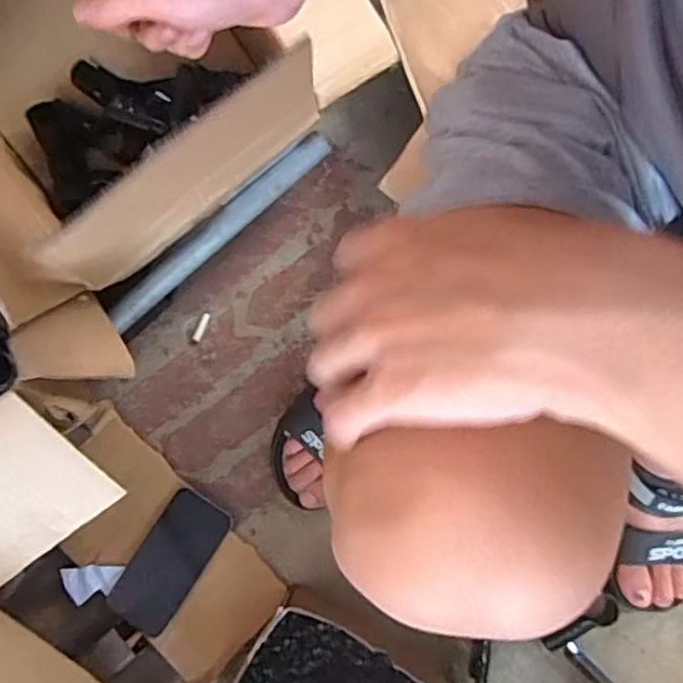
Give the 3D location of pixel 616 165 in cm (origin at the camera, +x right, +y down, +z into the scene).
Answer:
(16.0, -10.2, 39.2)

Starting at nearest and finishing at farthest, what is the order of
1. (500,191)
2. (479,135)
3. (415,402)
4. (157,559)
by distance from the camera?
(415,402), (500,191), (479,135), (157,559)

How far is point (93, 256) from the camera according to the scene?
553 mm

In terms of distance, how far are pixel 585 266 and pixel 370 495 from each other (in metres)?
0.124

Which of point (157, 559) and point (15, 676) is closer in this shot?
point (15, 676)

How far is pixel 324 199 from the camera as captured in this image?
2.478 ft

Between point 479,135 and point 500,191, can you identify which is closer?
point 500,191

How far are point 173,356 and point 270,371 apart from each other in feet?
0.370

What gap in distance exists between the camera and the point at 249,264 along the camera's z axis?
750mm

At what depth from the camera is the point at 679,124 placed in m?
0.357

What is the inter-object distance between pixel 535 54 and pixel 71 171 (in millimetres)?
501

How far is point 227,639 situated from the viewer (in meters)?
0.670

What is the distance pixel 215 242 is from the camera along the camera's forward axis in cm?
68.4

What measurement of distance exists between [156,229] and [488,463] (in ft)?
1.448

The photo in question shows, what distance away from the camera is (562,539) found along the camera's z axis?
0.251 m

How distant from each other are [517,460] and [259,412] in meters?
0.497

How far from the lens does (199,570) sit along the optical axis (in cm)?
68.8

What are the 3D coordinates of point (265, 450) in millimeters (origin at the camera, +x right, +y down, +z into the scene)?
(-84, 119, 716)

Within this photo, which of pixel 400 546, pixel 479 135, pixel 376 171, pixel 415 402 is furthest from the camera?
pixel 376 171

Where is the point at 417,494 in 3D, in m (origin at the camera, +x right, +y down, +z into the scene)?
(0.029, 0.059, 0.252)

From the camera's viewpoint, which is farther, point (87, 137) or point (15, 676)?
point (87, 137)

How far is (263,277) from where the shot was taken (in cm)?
74.0

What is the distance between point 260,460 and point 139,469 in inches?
5.16
